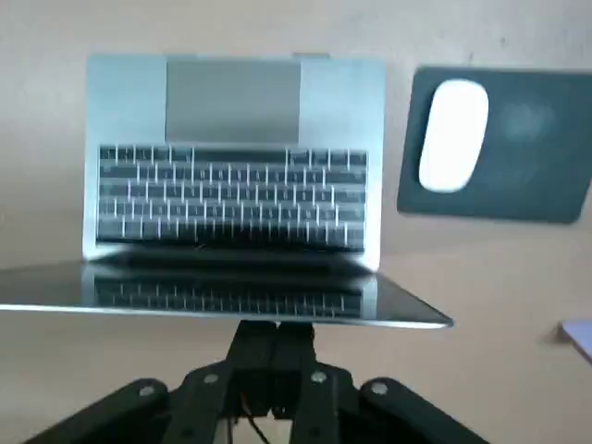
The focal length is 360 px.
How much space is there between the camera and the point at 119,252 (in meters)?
0.375

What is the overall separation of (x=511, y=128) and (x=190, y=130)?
0.341 metres

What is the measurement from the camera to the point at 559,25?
1.150ft

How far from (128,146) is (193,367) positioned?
344 millimetres

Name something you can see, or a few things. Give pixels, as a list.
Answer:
- phone (579, 335)

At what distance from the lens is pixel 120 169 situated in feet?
1.198

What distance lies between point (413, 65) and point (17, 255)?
0.565m

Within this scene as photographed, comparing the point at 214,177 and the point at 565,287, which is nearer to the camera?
the point at 214,177

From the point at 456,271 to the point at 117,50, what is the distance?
47.3 cm

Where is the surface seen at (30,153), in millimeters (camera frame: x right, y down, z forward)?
(-331, -90, 438)

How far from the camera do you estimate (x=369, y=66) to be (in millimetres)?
348

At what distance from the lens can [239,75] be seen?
1.152ft

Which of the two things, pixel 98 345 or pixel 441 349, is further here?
pixel 98 345

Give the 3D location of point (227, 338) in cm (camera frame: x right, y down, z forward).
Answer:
(-10.3, 16.2, 51.4)

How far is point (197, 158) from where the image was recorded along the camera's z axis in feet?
1.177

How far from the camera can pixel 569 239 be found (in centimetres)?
42.3

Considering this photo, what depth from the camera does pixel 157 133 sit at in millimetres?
360

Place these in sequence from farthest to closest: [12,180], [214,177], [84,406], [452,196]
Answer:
[84,406] > [12,180] > [452,196] > [214,177]
